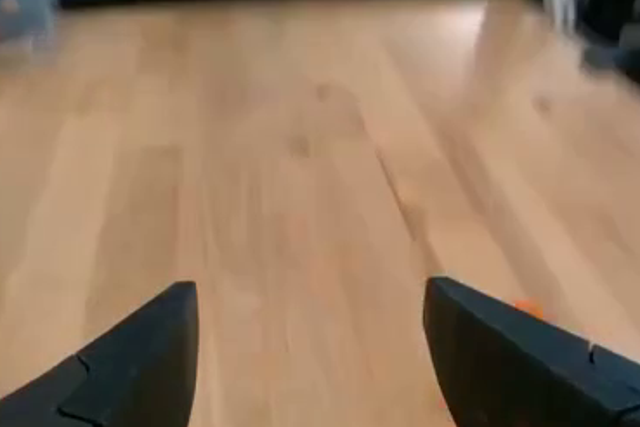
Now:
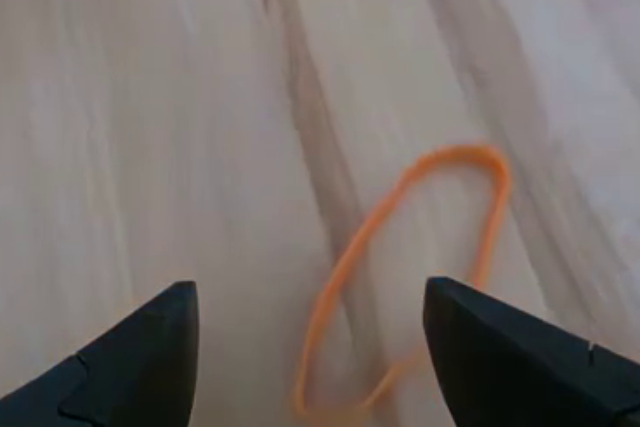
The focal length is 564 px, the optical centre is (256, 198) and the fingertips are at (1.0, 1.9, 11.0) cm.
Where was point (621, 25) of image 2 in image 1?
[603, 260]
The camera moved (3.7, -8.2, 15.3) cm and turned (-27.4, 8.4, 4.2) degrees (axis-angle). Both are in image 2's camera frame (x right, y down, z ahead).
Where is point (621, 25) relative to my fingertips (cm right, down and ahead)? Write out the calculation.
In image 1: (603, 260)
Lens distortion: small
Without the rotation = (603, 260) rotated by (27.4, -8.4, -4.2) degrees = (511, -38)
Disparity in x = 511 - 621 = -110 px
Pixels from centre = 511 - 256 = 255 px
Depth = (focal length · move right - pixels from centre · move ahead) / disparity = (564 · 3.7 - 255 · 15.3) / (-110) = (2086.8 - 3901.5) / (-110) = -1814.7 / (-110) = 16.5 cm
Right of the camera = (x - centre x) · depth / focal length = (621 - 256) · 16.5 / 564 = 10.7 cm
Down from the camera = (y - centre y) · depth / focal length = (25 - 198) · 16.5 / 564 = -5.1 cm
Offset = (right, down, depth) - fingertips = (10.7, -5.1, 16.5) - (1.0, 1.9, 11.0) = (9.7, -7.0, 5.5) cm
Would closing now pinch that exact spot? no
